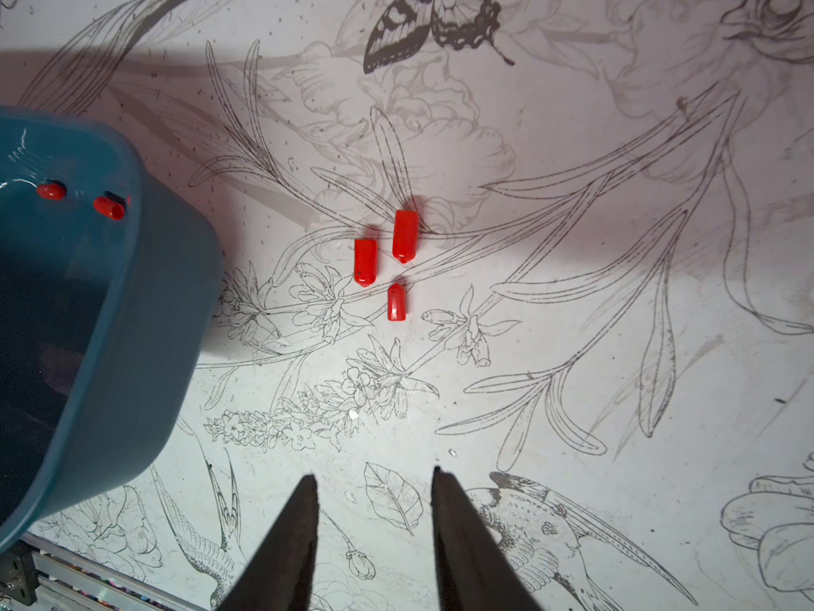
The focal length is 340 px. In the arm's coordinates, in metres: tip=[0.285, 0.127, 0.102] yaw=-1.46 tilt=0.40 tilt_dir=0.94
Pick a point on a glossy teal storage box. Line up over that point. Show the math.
Glossy teal storage box: pixel (54, 304)
Spot straight below the gripper: (432, 364)
Offset right in the image: about -0.258 m
Offset up in the image: about 0.019 m
Image right, in the arm's axes = (cos(yaw), sin(yaw)) = (cos(-1.46), sin(-1.46)) = (0.111, -0.994)
Image up, in the arm's axes = (-sin(yaw), cos(yaw)) = (0.994, 0.111)
Move = offset right * image right + offset up * image up = -0.258 * (0.111, -0.994) + 0.019 * (0.994, 0.111) = (-0.010, 0.259) m
Target = tip + move = (0.285, 0.127) + (-0.010, 0.259) = (0.275, 0.386) m
Distance to move = sqrt((-0.010)^2 + 0.259^2) = 0.259 m
Already lined up (within 0.02 m)? 0.259 >= 0.02, so no
